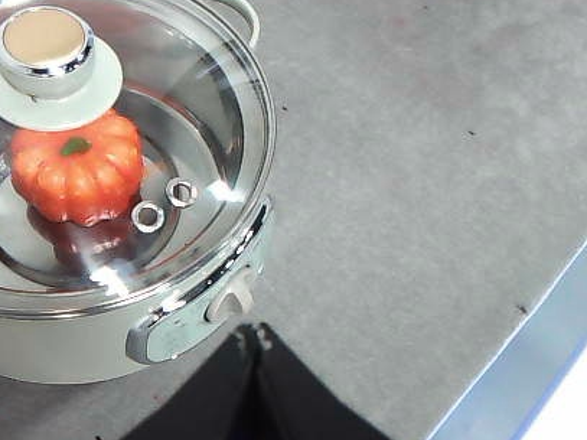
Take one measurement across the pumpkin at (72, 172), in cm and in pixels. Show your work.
Physical size: about 7.7 cm
Opposite edges: (13, 185), (141, 158)
Size in pixels = sqrt((141 - 13)^2 + (185 - 158)^2) = 131 px
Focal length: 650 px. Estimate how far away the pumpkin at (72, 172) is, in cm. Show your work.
Distance from the camera = focal length * physical size / size in pixels = 650 * 7.7 / 131 = 38.2 cm
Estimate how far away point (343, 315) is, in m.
0.479
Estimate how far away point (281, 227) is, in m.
0.508
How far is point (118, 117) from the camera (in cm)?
39.1
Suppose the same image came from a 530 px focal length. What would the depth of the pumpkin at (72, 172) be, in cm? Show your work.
Distance from the camera = focal length * physical size / size in pixels = 530 * 7.7 / 131 = 31.2 cm
